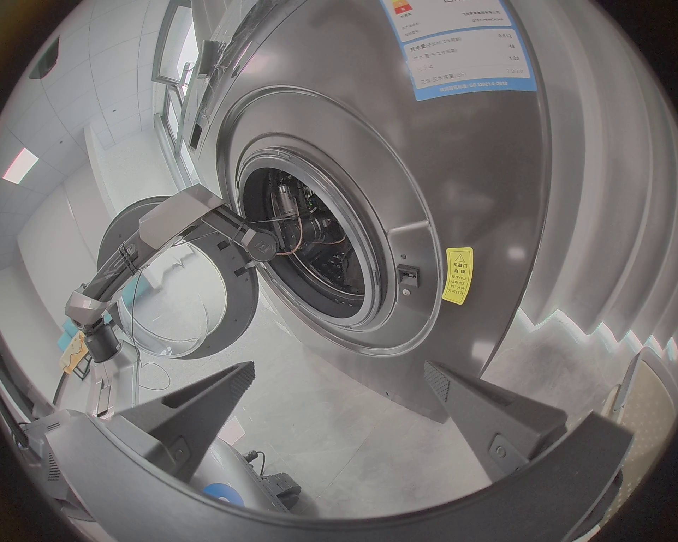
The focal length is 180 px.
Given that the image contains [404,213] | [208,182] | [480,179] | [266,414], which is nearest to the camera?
[480,179]

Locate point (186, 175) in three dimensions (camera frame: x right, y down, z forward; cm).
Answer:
(-262.6, -162.8, 234.6)

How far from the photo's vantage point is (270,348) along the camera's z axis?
730mm

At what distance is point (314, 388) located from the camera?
53.9 cm

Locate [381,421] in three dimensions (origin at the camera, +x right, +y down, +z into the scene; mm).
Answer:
(113, 410, 404)

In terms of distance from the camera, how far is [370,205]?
0.152 meters

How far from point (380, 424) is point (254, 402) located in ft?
1.442

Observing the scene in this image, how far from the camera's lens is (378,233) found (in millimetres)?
165

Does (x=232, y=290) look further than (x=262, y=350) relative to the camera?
No

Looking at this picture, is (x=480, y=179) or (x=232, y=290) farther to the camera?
(x=232, y=290)

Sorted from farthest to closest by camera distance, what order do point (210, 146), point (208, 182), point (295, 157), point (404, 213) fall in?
point (208, 182) > point (210, 146) > point (295, 157) > point (404, 213)

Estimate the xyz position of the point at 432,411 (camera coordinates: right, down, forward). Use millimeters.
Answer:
(208, 320, 321)

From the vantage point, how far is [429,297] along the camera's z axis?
161 millimetres

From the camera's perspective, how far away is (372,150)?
0.116 metres

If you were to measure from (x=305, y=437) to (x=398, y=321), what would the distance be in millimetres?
490

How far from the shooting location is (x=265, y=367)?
0.652 m

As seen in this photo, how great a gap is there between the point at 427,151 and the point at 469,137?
2.6cm

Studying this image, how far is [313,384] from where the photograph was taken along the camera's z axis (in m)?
0.552

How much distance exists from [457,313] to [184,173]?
3.904 metres

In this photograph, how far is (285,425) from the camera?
0.449 metres

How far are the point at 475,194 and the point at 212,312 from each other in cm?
47.7

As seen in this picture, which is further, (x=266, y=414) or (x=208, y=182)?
(x=266, y=414)

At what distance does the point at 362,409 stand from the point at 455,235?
0.541 metres
